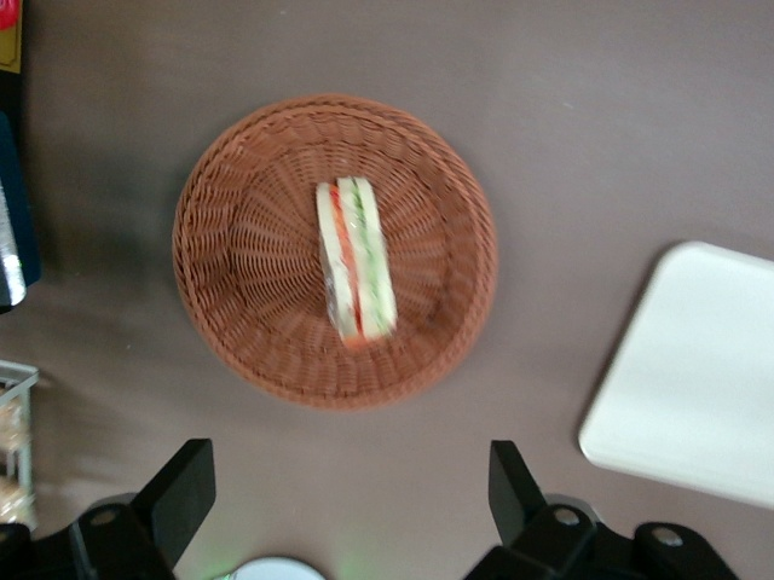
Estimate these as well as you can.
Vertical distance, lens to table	464 millimeters
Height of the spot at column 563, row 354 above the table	0 millimeters
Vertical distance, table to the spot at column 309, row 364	22 millimeters
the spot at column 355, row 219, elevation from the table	62 millimeters
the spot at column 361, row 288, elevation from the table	106 millimeters
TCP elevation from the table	326 millimeters
